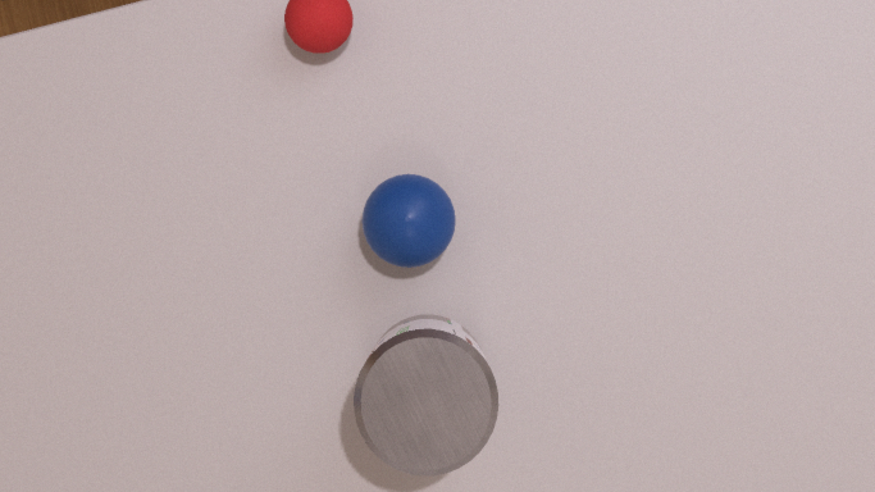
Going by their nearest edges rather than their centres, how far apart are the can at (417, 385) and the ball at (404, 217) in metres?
0.03 m.
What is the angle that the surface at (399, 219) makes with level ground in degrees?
10 degrees.
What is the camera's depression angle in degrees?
90 degrees.
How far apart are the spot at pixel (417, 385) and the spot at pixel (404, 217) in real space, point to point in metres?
0.10 m.
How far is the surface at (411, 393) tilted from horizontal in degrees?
0 degrees.
